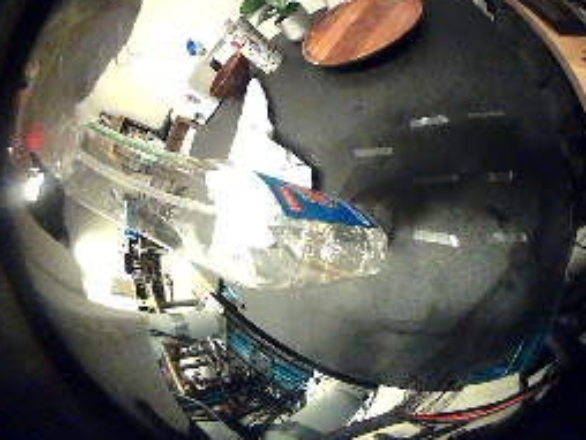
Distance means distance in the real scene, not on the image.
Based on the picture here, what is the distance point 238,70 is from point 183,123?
4.158 ft

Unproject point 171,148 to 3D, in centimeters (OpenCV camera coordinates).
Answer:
(-104.8, -51.0, 123.9)

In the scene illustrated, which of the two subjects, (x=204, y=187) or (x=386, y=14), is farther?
(x=386, y=14)

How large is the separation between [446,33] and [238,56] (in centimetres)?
53.9

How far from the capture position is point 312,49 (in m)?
0.23

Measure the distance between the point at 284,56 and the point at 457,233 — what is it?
1.882ft

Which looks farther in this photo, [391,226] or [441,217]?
[391,226]

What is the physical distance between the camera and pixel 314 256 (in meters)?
0.10

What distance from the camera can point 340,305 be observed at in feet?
0.72

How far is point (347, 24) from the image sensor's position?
17.6 cm

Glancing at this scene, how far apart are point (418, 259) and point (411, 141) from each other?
0.14 meters

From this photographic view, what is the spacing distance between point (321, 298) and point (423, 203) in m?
0.18

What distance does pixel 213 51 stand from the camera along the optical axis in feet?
1.82

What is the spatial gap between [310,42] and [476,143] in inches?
14.58

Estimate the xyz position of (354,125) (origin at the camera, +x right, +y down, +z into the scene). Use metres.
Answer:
(0.086, -0.133, 0.212)

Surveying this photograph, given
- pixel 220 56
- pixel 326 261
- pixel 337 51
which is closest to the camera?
pixel 326 261

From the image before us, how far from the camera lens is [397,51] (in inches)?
5.99

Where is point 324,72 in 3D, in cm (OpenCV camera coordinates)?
(5.2, -28.5, 25.4)

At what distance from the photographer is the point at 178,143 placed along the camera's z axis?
1.28m

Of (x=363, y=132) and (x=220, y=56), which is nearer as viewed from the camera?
(x=363, y=132)

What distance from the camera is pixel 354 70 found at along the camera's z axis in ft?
0.69

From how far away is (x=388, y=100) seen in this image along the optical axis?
0.569 ft

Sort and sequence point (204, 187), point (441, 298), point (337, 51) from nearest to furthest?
point (204, 187) < point (441, 298) < point (337, 51)
